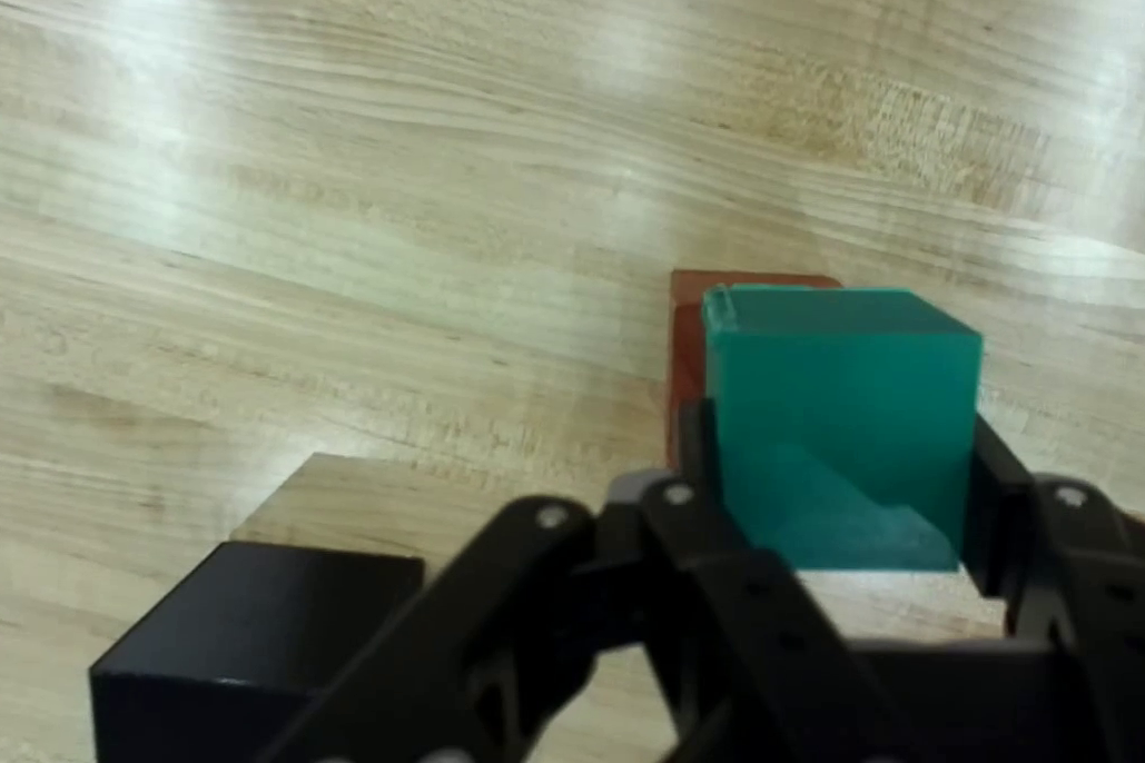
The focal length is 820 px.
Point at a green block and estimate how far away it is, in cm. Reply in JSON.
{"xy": [844, 366], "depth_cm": 14.0}
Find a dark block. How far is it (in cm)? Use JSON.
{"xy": [240, 644], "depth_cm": 22.1}
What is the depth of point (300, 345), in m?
0.253
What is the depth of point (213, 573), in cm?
25.1
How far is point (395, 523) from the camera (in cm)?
26.9
